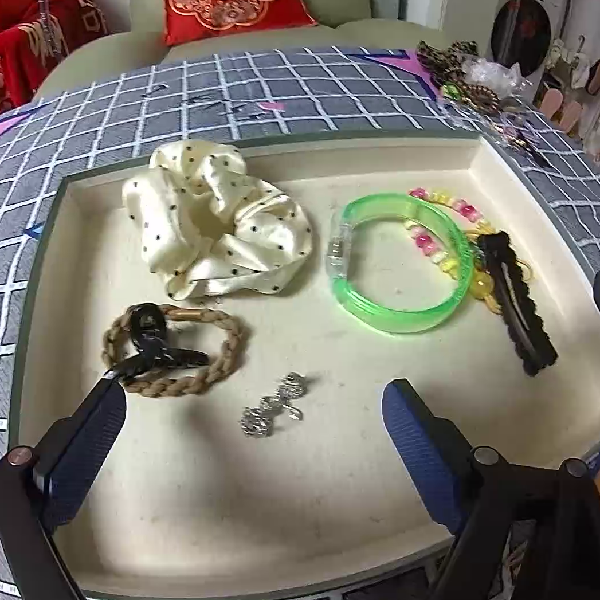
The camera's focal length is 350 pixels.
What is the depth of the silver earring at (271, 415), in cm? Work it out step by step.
True size ≈ 3.2 cm
Edge pixels: (247, 436), (306, 386)
Size in the image = √((306 − 247)² + (436 − 386)²) = 77 px
Distance from the camera = focal length × true size ÷ size in the image = 350 × 3.2 ÷ 77 = 14.5 cm
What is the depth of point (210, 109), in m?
0.286
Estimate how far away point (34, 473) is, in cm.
6.2
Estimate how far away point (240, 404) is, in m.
0.141
